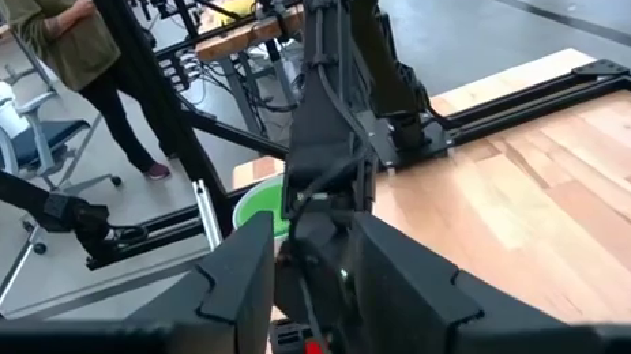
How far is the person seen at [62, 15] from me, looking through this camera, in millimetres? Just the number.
2014
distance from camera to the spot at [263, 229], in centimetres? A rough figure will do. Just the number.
9
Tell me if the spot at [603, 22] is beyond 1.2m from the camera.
yep
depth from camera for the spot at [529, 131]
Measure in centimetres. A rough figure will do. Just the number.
77
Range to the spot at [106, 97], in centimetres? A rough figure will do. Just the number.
233
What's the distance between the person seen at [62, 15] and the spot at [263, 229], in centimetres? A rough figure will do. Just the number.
242
